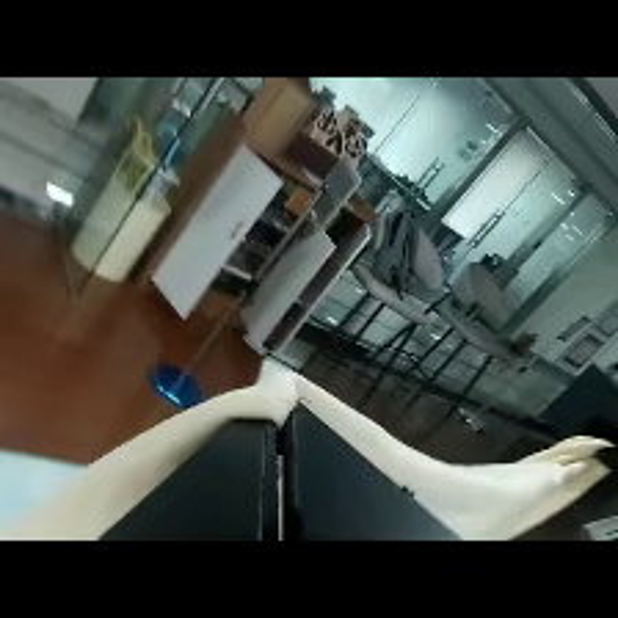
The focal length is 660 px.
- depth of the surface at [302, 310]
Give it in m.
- 2.489 m
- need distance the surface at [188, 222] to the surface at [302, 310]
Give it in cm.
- 57.6 cm
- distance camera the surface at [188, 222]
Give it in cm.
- 215.6 cm
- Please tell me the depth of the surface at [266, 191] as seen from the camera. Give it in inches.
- 79.8 in
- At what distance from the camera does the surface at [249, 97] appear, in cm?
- 204.3 cm
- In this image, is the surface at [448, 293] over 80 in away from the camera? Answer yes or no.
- Yes
